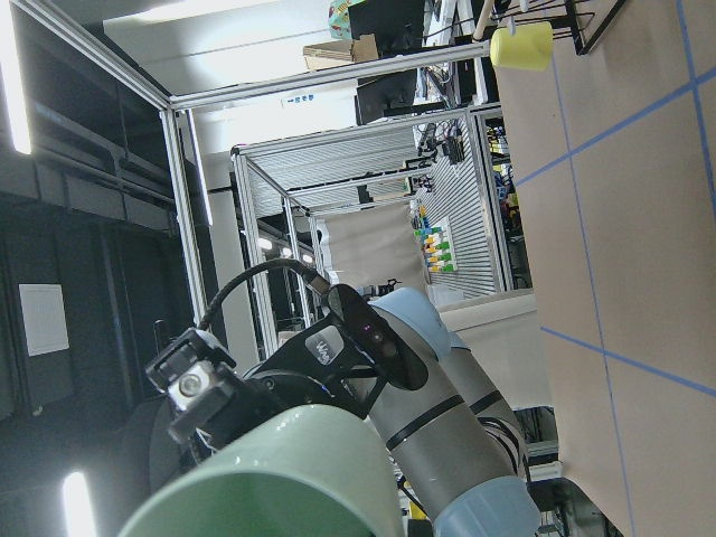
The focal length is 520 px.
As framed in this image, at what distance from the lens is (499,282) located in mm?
2089

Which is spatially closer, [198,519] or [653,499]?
[198,519]

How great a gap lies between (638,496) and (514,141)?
0.865 meters

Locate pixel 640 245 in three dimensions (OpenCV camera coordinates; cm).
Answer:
(45.0, -3.4, 82.3)

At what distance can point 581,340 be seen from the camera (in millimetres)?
1148

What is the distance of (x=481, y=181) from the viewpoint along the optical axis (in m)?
2.092

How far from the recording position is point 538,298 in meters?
1.402

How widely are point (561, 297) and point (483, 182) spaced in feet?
3.150

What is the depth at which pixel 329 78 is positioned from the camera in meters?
1.472

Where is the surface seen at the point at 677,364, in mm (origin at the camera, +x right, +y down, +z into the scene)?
(480, 147, 774)

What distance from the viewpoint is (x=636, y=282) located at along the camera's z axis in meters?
0.861

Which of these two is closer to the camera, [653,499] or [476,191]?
[653,499]

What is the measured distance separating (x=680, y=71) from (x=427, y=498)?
0.604 metres

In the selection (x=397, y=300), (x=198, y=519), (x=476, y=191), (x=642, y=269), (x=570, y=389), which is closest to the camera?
(x=198, y=519)

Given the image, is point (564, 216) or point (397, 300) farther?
point (564, 216)

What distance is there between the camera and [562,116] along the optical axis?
1.031 metres

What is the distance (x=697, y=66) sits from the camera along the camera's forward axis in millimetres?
612

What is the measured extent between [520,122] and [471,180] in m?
0.997

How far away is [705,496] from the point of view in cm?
76.0

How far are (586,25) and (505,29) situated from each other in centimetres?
15.3

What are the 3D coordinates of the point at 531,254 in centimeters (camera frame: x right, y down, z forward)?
(46.7, -3.3, 138.8)

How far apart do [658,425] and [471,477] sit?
0.638m

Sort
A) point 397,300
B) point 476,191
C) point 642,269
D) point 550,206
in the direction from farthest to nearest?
point 476,191
point 550,206
point 642,269
point 397,300
